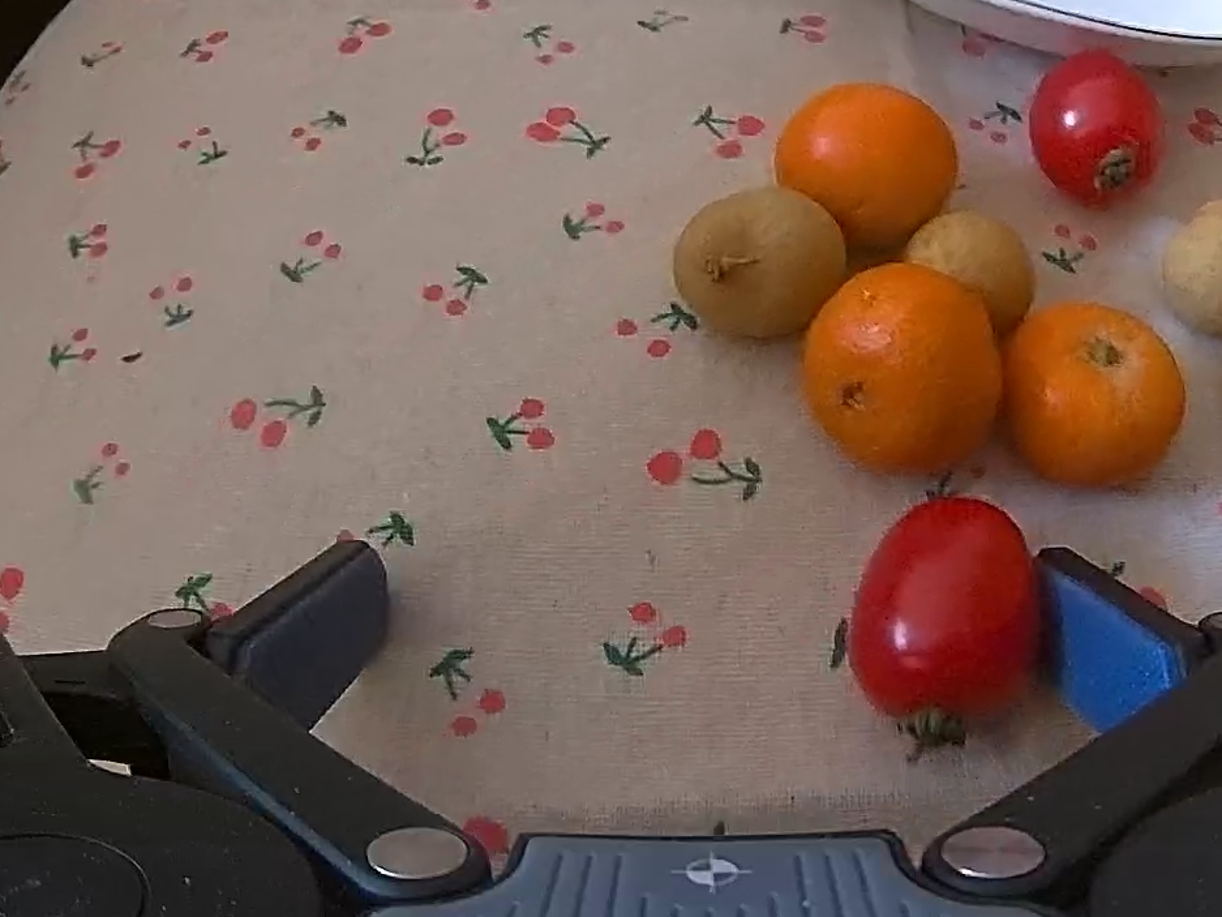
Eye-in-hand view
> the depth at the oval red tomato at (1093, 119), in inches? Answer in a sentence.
The z-distance from the camera to the oval red tomato at (1093, 119) is 7.4 in.
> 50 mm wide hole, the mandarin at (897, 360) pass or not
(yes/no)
Yes
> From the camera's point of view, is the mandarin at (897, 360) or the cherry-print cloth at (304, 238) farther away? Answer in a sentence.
Out of the cherry-print cloth at (304, 238) and the mandarin at (897, 360), the one further from the camera is the cherry-print cloth.
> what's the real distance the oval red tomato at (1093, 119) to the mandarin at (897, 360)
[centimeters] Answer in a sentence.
The actual distance between the oval red tomato at (1093, 119) and the mandarin at (897, 360) is close to 8.1 cm.
